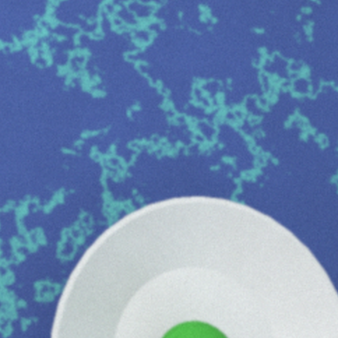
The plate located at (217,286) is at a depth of 14.0 inches.
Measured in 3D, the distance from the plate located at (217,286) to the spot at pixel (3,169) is 5.5 inches.
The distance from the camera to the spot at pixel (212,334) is 12.1 inches.
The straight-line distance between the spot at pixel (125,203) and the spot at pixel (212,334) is 3.6 inches.
